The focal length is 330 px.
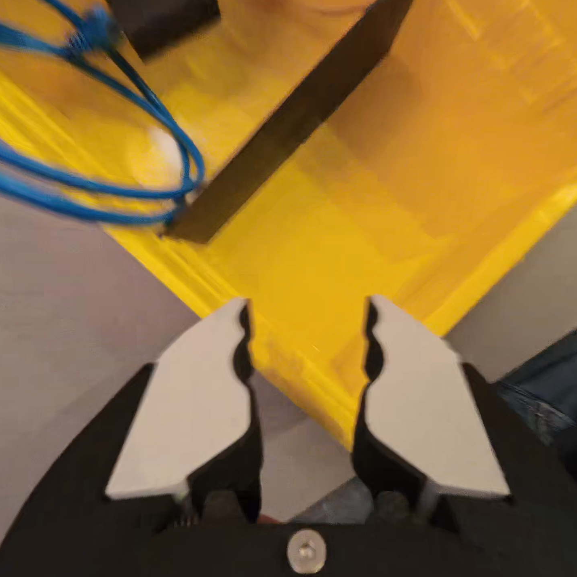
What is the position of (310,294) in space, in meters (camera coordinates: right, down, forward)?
(0.018, 0.007, 0.238)

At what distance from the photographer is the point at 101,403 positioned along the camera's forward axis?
237mm

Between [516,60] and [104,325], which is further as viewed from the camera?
[104,325]

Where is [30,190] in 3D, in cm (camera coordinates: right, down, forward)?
(-8.2, -2.9, 11.4)

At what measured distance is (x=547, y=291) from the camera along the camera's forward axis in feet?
0.79

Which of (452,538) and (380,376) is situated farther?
(380,376)

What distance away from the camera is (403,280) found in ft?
0.78

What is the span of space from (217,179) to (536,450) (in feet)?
0.52

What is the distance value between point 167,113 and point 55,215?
0.10 m

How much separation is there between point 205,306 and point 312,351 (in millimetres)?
104

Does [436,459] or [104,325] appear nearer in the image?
[436,459]

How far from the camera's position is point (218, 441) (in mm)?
67

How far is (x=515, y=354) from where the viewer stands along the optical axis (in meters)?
0.24

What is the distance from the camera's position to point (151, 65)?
0.24m

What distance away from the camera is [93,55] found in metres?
0.24

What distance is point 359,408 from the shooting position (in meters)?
0.07

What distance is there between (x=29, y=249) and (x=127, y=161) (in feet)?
0.29

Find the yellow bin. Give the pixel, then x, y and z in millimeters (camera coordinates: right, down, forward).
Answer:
[466,147], at (127, -97, 235)
